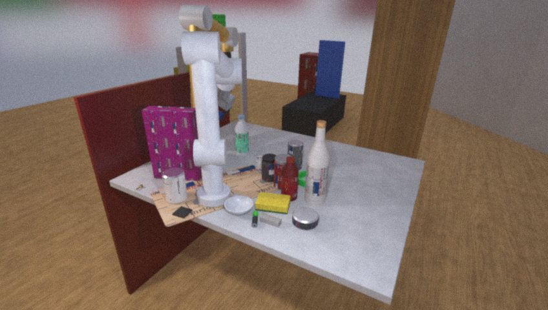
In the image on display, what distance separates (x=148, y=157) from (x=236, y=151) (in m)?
0.411

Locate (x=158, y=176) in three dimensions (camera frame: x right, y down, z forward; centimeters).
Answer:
(-46.4, 8.7, 121.3)

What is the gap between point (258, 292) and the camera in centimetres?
153.5

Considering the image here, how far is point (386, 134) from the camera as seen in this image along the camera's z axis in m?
2.622

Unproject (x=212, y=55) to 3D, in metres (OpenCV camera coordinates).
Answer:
(-0.172, -0.281, 0.849)

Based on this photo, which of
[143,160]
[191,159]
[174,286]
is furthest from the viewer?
[174,286]

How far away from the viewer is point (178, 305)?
57.54 inches

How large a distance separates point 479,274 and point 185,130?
173.1cm

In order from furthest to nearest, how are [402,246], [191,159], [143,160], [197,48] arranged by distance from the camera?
[143,160] → [191,159] → [402,246] → [197,48]

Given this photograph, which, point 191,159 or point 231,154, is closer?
point 191,159

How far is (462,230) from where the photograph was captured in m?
2.000

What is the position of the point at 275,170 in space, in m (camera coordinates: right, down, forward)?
(0.006, 0.059, 1.131)

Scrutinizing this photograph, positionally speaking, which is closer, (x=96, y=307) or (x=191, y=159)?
(x=191, y=159)

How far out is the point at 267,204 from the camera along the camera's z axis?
40.14 inches

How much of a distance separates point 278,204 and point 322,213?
0.505 ft

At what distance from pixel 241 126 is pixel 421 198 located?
167.8 centimetres

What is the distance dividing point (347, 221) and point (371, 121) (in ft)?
6.021

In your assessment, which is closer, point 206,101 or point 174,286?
point 206,101

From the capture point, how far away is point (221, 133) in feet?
5.495

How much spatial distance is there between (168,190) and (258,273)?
854 mm

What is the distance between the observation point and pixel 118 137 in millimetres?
1255

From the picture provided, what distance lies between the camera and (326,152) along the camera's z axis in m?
0.994

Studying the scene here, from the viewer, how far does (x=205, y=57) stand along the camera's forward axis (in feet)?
2.796
